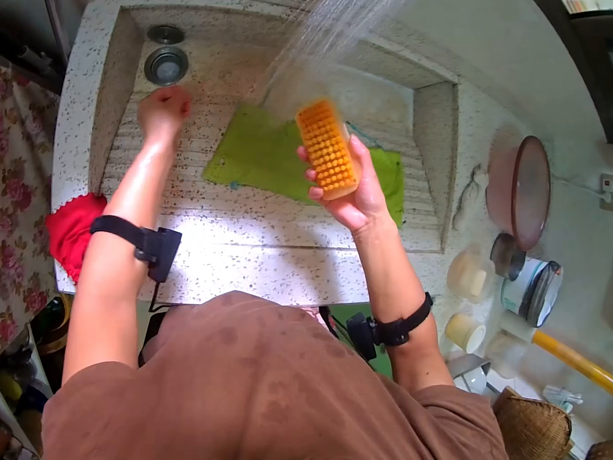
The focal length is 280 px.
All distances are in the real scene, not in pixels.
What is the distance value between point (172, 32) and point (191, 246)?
0.492m

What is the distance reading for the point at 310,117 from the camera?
13.39 inches

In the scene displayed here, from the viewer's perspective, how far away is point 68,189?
1.096ft

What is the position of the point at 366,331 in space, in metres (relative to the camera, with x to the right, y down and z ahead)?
(0.089, 0.143, 0.375)

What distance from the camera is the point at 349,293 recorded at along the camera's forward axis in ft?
1.830

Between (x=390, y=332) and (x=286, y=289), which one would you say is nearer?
(x=390, y=332)

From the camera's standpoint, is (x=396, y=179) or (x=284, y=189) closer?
(x=284, y=189)

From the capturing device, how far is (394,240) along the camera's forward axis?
35.3cm

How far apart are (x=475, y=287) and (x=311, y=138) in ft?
1.845

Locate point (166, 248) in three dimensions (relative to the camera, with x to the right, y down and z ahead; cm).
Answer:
(-17.5, 2.3, 31.9)

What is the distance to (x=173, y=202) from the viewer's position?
0.463 metres

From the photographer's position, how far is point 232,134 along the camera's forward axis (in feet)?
1.829

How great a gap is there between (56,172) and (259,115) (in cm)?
44.7

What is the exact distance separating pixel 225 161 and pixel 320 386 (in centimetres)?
44.0

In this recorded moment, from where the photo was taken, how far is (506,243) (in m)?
0.679

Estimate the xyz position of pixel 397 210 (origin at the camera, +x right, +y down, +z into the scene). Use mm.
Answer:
(216, -44, 634)

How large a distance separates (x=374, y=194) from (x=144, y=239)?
0.276 metres

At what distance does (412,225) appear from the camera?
643 mm

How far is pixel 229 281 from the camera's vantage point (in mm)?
469

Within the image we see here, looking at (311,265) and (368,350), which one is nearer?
(368,350)

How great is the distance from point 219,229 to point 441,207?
0.551 meters
